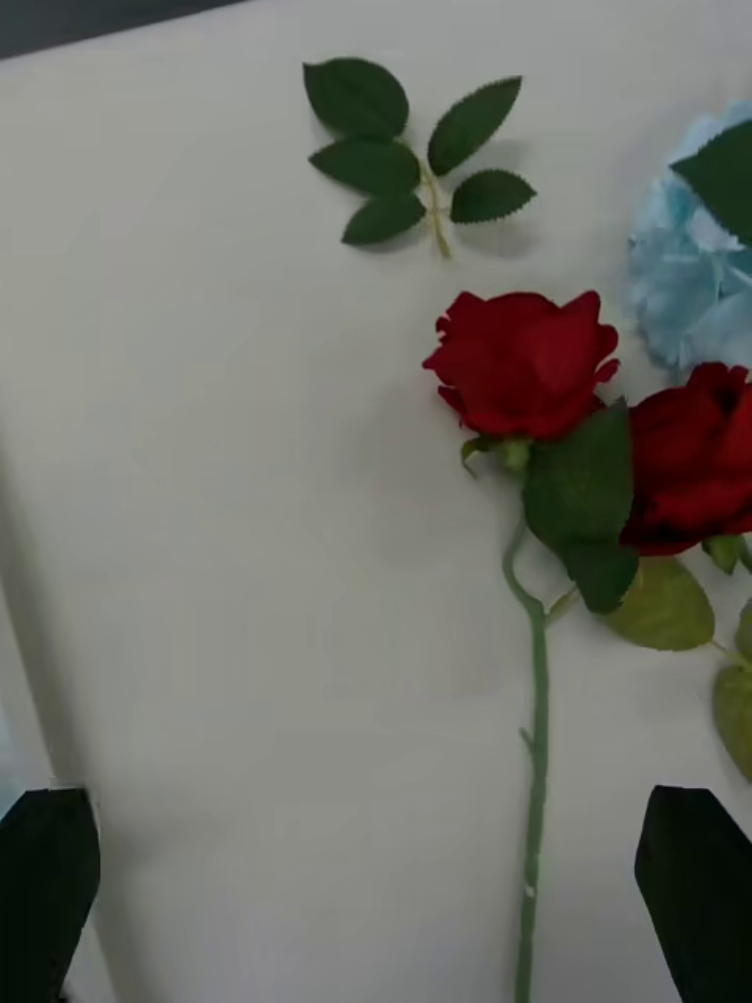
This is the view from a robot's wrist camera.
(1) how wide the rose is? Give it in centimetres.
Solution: 6.0
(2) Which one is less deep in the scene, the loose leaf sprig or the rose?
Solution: rose
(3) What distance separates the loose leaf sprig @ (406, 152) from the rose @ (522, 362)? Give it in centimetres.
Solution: 15.9
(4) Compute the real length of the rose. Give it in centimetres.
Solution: 8.4
